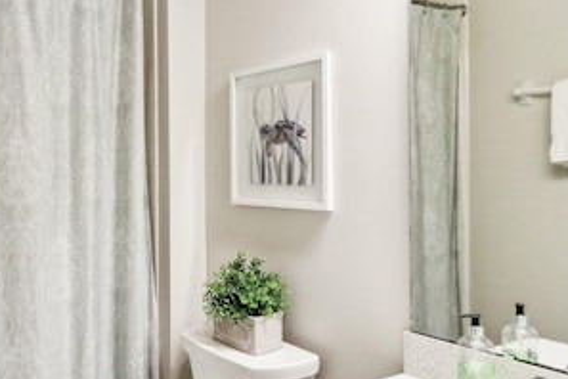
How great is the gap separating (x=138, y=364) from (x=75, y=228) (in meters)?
0.47

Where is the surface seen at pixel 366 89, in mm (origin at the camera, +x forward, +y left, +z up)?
(1400, -180, 236)

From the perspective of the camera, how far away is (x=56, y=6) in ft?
5.18

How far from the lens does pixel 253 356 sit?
1.49 meters

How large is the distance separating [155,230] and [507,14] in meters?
1.14

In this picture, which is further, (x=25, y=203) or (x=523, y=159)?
(x=25, y=203)

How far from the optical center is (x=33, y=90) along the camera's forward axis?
1.53 metres

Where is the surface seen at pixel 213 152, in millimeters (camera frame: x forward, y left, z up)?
(1845, 234, 121)

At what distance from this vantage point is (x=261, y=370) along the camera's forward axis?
1.42m

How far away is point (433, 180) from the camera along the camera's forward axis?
1.29m

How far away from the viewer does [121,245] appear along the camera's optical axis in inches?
68.8

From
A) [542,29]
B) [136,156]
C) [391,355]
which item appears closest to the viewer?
[542,29]

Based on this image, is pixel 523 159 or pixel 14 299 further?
pixel 14 299

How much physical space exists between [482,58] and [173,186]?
955 millimetres

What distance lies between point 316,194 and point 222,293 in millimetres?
362

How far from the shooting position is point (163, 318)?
1.82m

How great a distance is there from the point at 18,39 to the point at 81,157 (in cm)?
39

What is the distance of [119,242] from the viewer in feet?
5.73

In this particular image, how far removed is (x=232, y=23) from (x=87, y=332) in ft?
3.37

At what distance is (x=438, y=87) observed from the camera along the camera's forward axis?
1.26 meters

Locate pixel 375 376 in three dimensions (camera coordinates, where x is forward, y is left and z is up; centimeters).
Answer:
(142, -20, -43)

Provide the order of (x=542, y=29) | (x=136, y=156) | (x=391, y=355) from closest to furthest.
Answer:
(x=542, y=29), (x=391, y=355), (x=136, y=156)

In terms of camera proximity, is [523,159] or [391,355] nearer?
[523,159]
